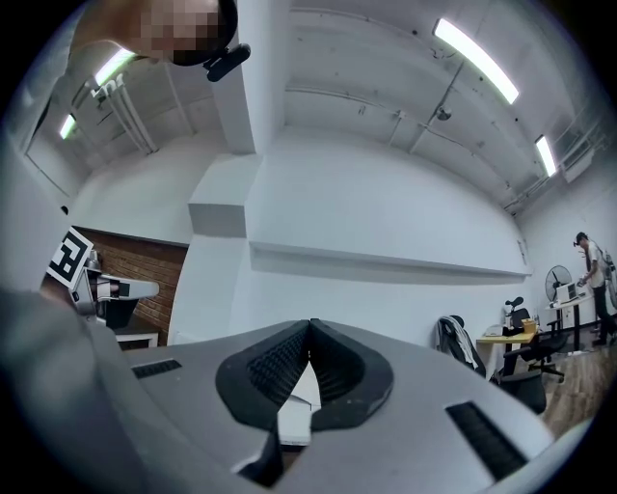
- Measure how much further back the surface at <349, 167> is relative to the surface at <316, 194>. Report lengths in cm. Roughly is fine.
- 17cm
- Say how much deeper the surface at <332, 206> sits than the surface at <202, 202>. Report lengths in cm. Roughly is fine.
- 27cm
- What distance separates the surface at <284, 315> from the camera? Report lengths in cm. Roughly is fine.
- 86cm
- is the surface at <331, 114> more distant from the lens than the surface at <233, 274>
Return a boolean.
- true
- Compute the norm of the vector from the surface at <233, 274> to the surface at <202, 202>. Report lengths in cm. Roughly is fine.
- 48cm
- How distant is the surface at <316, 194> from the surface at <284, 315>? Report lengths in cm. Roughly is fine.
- 86cm
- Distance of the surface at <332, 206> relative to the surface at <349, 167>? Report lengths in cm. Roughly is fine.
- 53cm
